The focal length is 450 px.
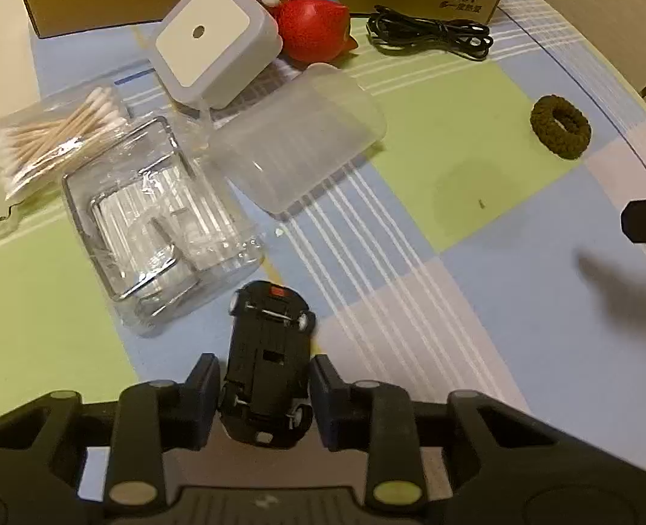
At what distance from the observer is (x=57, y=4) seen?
8.33 inches

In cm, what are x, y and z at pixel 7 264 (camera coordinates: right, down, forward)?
(-14.6, 0.2, 17.4)

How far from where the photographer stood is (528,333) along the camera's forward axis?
0.680ft

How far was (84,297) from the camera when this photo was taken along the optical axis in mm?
176

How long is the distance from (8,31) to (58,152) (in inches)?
6.05

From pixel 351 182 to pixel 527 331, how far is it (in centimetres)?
11.6

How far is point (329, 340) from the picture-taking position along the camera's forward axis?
18.9cm

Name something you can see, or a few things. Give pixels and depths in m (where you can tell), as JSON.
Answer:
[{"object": "clear wrapped holder", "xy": [164, 228]}, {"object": "black toy car", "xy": [270, 355], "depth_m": 0.155}]

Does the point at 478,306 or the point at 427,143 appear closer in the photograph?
the point at 478,306

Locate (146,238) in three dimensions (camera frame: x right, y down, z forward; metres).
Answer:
(-0.073, -0.010, 0.176)

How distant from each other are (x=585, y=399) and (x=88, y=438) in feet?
0.729

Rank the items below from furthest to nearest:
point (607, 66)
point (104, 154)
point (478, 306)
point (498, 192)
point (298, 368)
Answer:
point (607, 66), point (498, 192), point (478, 306), point (104, 154), point (298, 368)

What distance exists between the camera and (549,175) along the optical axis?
10.07 inches

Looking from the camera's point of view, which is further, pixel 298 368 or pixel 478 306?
pixel 478 306

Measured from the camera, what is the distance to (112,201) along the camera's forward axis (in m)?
0.178

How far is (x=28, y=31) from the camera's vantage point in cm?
23.4

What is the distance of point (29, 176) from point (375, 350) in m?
0.179

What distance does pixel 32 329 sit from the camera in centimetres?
16.5
